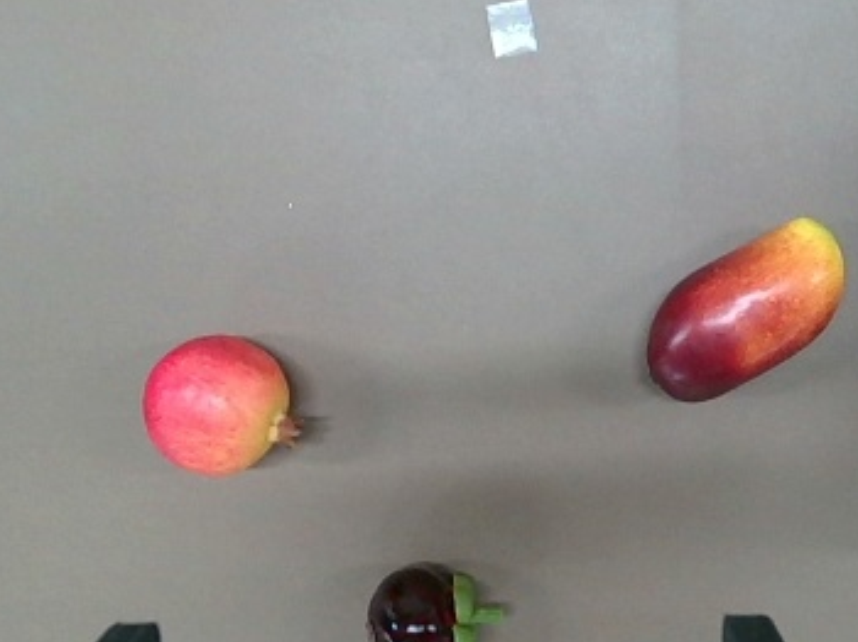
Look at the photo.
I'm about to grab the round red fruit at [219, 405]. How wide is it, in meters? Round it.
0.08m
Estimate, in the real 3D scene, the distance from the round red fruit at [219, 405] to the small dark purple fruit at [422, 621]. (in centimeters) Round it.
16cm
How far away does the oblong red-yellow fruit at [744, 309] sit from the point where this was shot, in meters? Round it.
0.49m
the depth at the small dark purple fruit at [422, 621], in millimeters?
525mm
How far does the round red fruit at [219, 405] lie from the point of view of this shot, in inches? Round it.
20in
